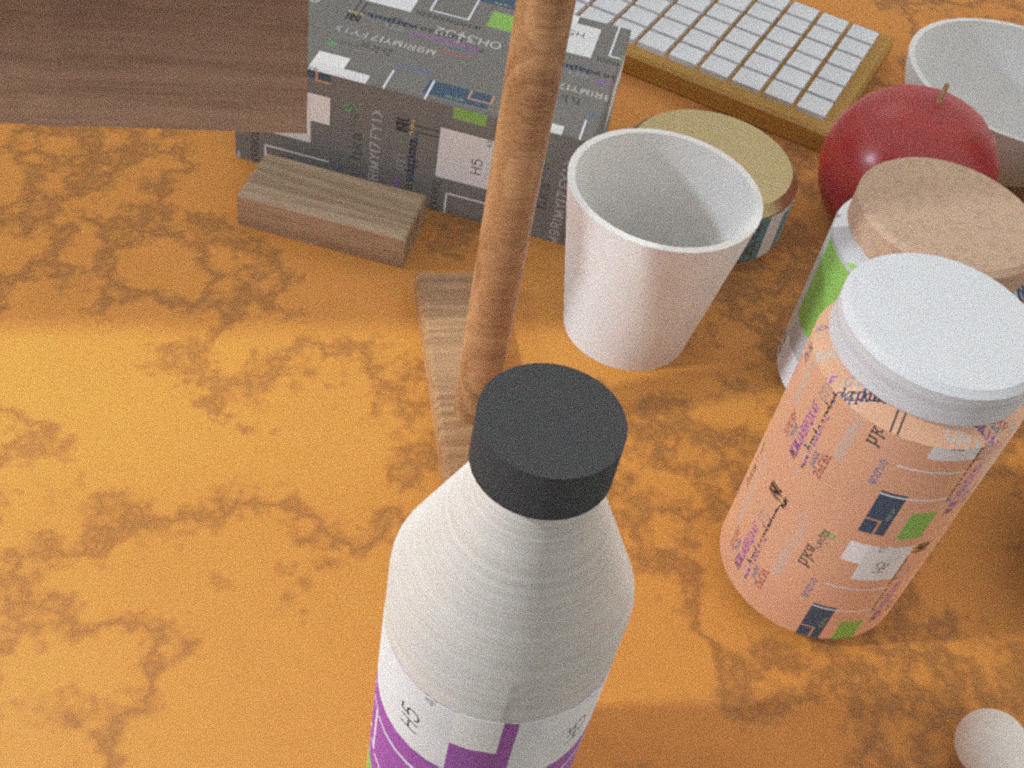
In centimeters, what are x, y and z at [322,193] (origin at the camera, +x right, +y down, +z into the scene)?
(-8.4, -8.5, 51.3)

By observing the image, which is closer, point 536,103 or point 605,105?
point 536,103

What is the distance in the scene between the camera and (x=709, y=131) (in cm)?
55.9

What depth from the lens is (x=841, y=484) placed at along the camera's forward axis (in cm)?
35.1

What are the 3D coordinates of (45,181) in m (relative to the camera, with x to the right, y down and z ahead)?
(-0.210, -0.091, 0.519)

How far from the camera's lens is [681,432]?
1.540ft

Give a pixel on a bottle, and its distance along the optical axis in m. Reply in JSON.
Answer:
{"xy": [508, 585], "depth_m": 0.235}

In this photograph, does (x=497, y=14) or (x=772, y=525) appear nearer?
(x=772, y=525)

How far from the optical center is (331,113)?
0.518 metres

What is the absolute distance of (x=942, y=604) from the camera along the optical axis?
0.429 m

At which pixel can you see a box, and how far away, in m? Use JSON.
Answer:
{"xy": [437, 100], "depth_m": 0.501}

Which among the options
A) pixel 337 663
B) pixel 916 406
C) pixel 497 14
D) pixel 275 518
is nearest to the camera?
pixel 916 406

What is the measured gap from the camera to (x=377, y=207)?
1.680 ft

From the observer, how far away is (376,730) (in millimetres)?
302

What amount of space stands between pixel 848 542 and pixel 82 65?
0.271 meters

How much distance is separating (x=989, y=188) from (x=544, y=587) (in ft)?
0.982

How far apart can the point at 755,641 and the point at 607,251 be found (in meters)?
0.153

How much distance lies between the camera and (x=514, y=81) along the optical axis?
0.333m

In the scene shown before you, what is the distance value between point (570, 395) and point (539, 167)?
0.474ft
